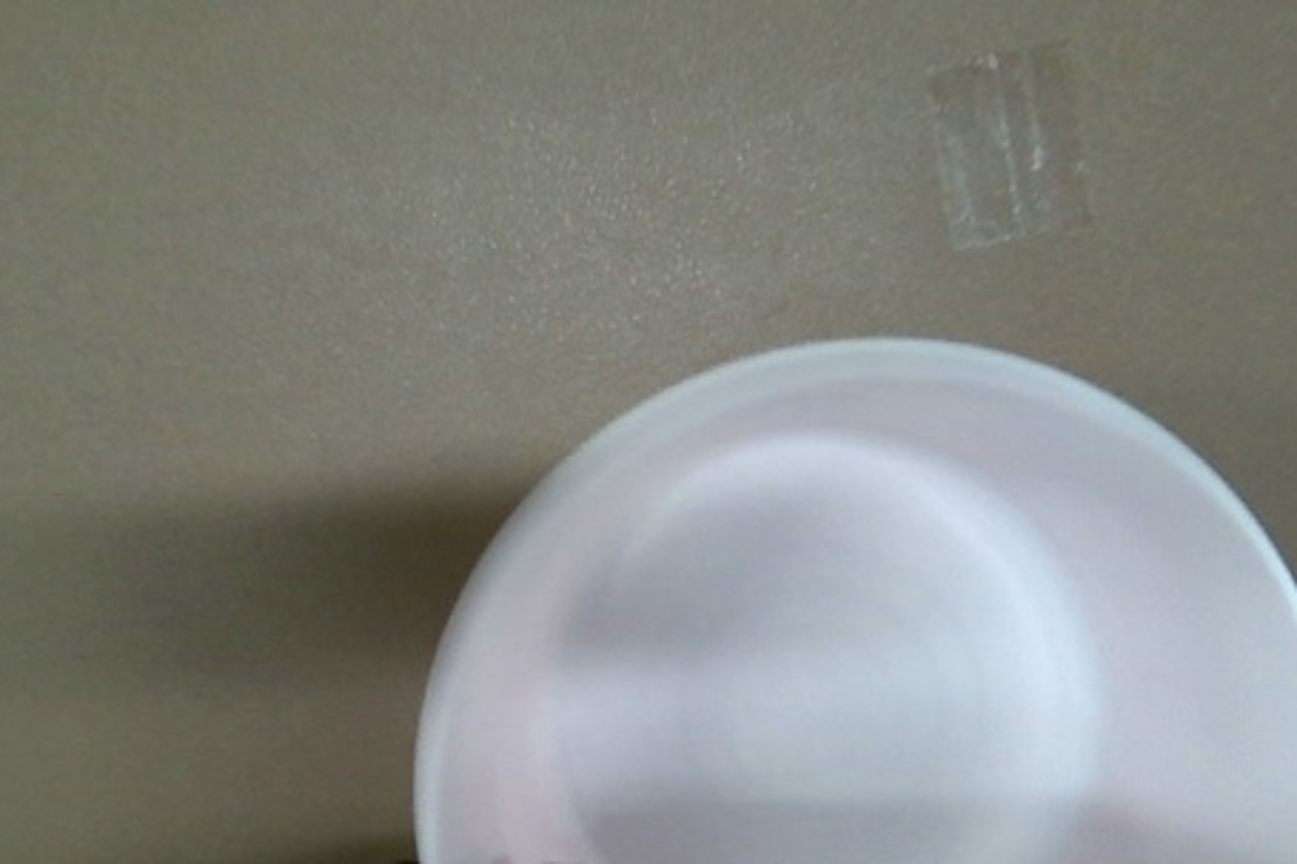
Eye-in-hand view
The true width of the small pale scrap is 2.2 centimeters.
